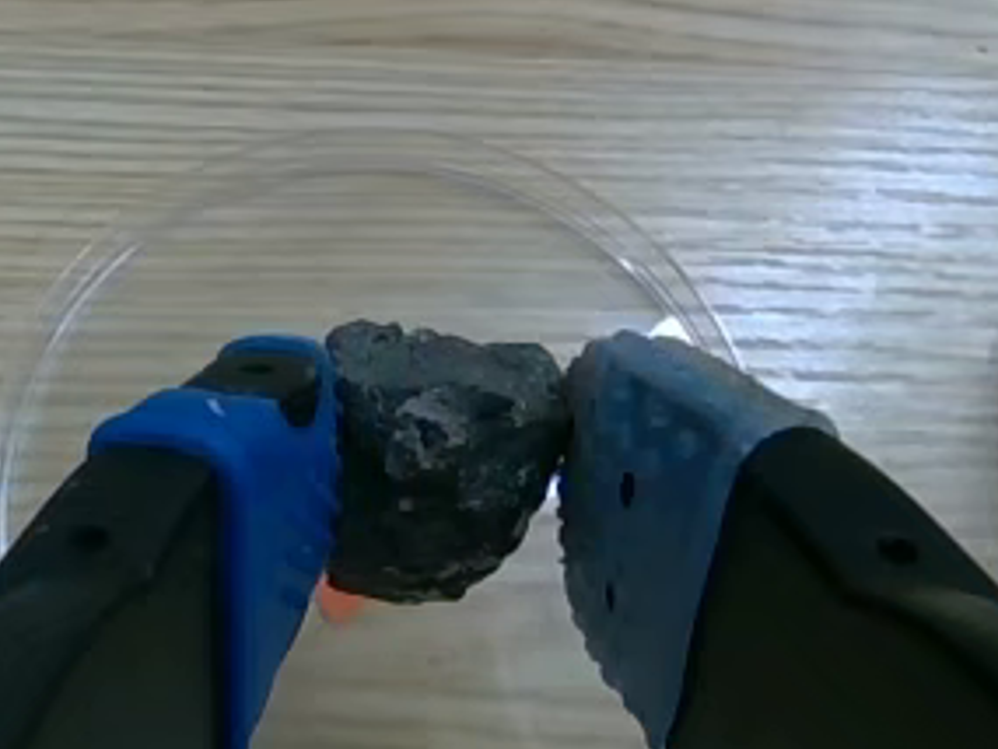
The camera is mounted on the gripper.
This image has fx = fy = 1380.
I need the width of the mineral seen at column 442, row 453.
Around 0.024 m.
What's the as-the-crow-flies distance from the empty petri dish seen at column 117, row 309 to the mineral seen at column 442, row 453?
Around 0.058 m.
